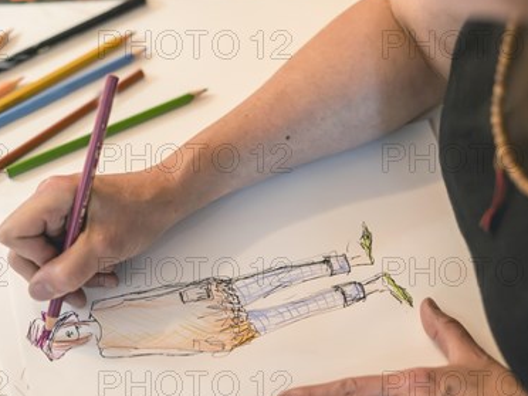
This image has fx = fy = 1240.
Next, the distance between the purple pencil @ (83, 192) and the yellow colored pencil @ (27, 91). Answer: Approx. 12.9 centimeters.
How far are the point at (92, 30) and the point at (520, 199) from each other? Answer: Approx. 34.2 centimeters.
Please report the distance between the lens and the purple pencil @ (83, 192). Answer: Approx. 74.5 centimeters.
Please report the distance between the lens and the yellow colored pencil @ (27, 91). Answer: Approx. 84.2 centimeters.
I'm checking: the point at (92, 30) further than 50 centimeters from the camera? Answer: Yep.
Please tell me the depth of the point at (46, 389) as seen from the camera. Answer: Approx. 72.9 centimeters.
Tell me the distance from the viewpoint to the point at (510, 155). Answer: Approx. 69.3 centimeters.
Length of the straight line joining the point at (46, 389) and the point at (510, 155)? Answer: Approx. 30.1 centimeters.
